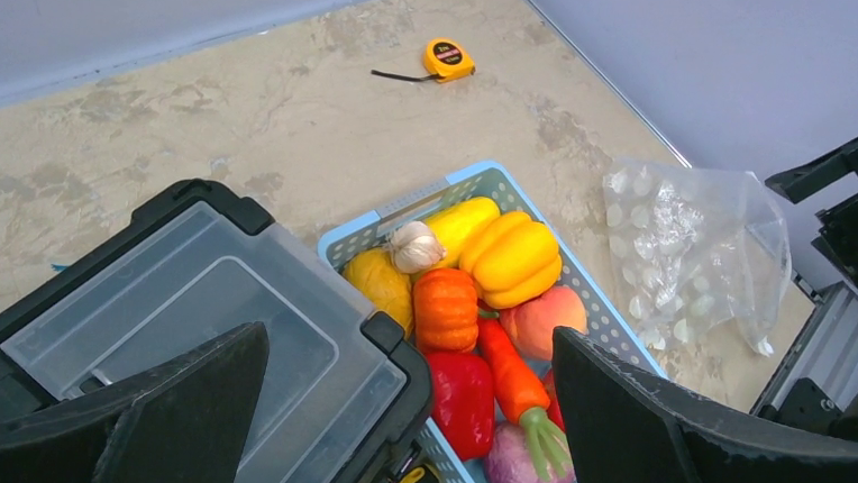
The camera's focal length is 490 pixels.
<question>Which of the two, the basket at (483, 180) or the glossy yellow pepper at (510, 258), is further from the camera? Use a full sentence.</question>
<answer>Of the basket at (483, 180) and the glossy yellow pepper at (510, 258), the camera is farther from the basket.</answer>
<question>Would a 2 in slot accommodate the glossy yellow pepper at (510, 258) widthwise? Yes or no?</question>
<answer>No.</answer>
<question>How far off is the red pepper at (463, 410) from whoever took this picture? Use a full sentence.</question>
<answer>Measured from the camera, the red pepper at (463, 410) is 15.3 in away.</answer>
